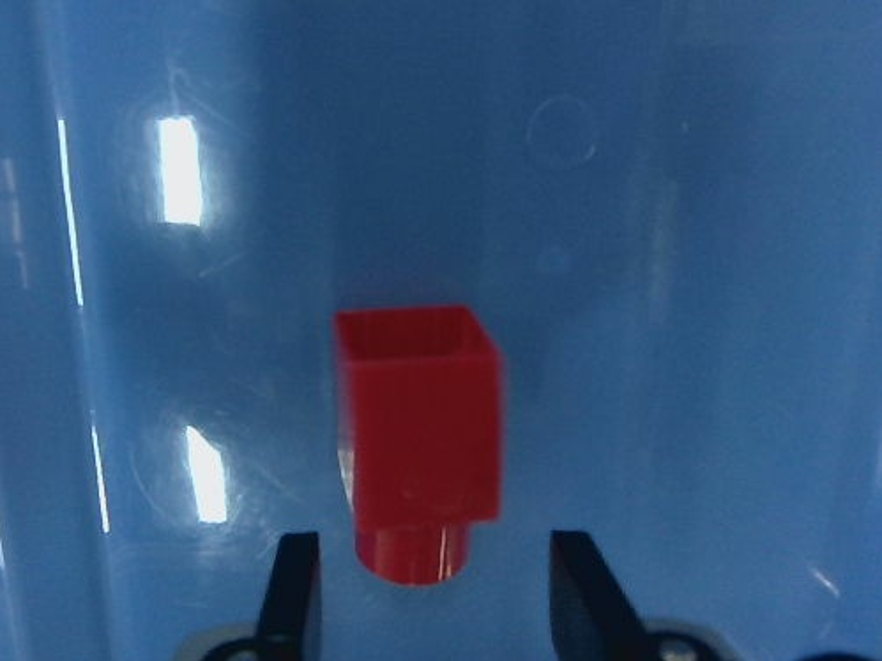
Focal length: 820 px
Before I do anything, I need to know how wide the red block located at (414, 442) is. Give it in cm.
3.0 cm
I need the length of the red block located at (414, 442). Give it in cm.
5.9 cm
